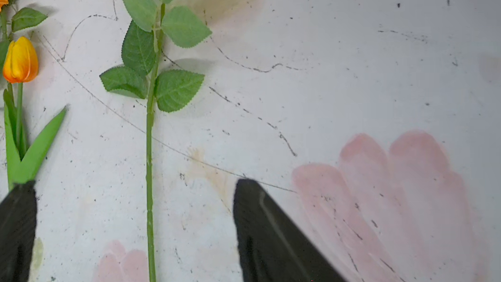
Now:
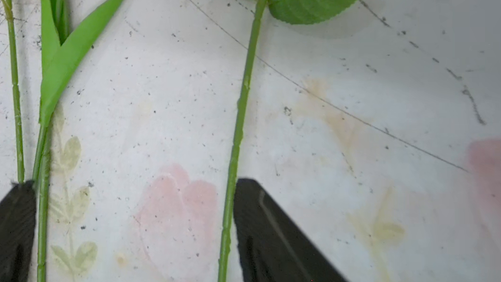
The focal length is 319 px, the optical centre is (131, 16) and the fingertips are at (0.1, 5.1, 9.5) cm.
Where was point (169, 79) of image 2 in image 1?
[102, 171]
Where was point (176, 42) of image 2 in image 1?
[104, 141]
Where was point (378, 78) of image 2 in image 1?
[231, 139]
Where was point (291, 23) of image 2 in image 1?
[168, 111]
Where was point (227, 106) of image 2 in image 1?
[143, 182]
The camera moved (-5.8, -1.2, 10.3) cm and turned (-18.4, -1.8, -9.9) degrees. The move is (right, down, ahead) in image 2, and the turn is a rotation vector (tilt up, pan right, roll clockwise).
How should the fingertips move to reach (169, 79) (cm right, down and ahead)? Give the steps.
Match in image 1: (102, 171)
Lens distortion: small
Without the rotation = (102, 171) rotated by (18.4, 1.8, 9.9) degrees = (99, 53)
Shift in x = 99 - 169 = -70 px
Pixels from centre = 99 - 131 = -32 px
Depth = (focal length * move right - pixels from centre * move ahead) / shift = (319 * (-5.8) - (-32) * 10.3) / (-70) = (-1850.2 - (-329.6)) / (-70) = -1520.6 / (-70) = 21.7 cm
Right of the camera ~ 2.6 cm
Down from the camera ~ 4.0 cm
From the fingertips = (right, down, depth) - fingertips = (2.6, 4.0, 21.7) - (0.1, 5.1, 9.5) = (2.5, -1.1, 12.2) cm
Is that point where the fingertips would close? no
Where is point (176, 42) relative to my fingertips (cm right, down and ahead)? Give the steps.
Match in image 1: (104, 141)
Lens distortion: small
Without the rotation = (104, 141) rotated by (18.4, 1.8, 9.9) degrees = (104, 28)
Shift in x = 104 - 176 = -72 px
Pixels from centre = 104 - 131 = -27 px
Depth = (focal length * move right - pixels from centre * move ahead) / shift = (319 * (-5.8) - (-27) * 10.3) / (-72) = (-1850.2 - (-278.1)) / (-72) = -1572.1 / (-72) = 21.8 cm
Right of the camera ~ 3.1 cm
Down from the camera ~ 1.6 cm
From the fingertips = (right, down, depth) - fingertips = (3.1, 1.6, 21.8) - (0.1, 5.1, 9.5) = (3.0, -3.5, 12.3) cm
Is that point where the fingertips would close? no
